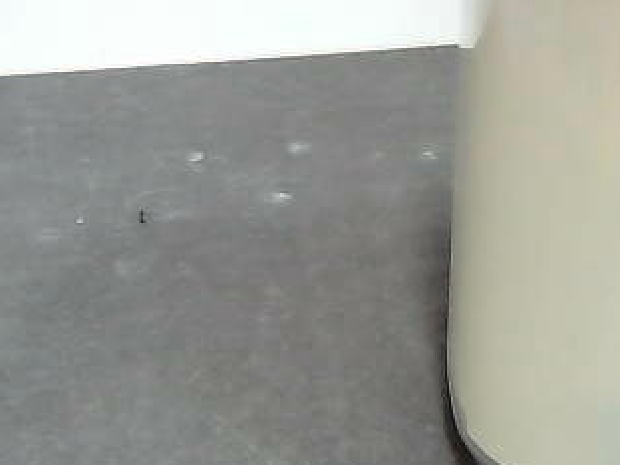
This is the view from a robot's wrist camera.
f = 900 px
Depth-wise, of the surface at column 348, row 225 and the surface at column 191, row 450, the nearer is the surface at column 191, row 450.
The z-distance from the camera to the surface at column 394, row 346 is 374 mm.
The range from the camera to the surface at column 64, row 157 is 581 mm.
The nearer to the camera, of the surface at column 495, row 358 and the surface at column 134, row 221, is the surface at column 495, row 358.
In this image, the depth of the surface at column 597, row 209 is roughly 217 mm.
